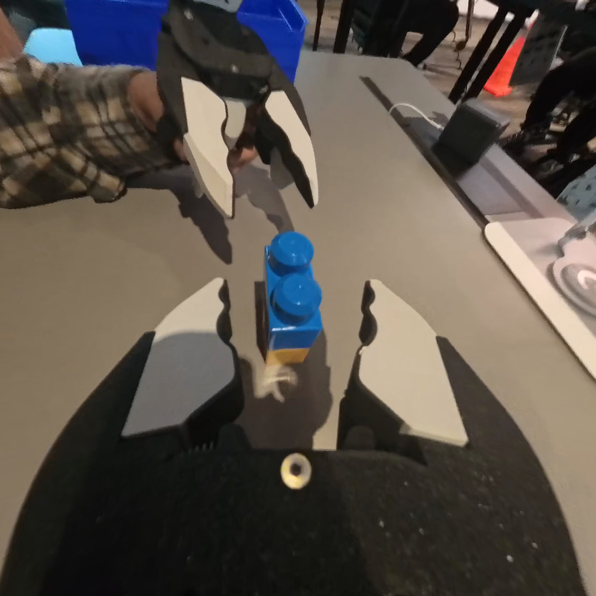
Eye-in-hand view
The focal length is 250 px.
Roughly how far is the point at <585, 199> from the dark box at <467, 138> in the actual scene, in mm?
1316 millimeters
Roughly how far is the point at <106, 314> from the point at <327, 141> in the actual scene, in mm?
374 millimeters
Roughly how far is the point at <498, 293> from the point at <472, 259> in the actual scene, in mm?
49 millimeters
